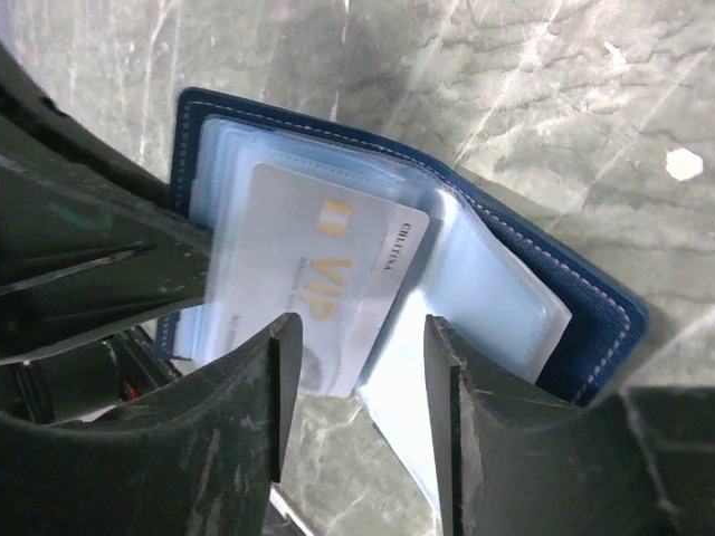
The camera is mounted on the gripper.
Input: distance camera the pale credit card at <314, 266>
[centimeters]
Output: 15.0
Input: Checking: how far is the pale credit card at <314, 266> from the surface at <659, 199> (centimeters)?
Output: 9.4
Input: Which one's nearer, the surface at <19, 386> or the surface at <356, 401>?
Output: surface at <356, 401>
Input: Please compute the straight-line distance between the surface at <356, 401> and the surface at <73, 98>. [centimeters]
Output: 36.4
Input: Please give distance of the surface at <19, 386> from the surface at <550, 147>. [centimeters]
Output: 39.7
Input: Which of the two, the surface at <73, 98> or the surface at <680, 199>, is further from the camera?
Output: surface at <73, 98>
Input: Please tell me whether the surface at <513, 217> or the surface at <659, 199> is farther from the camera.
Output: surface at <513, 217>
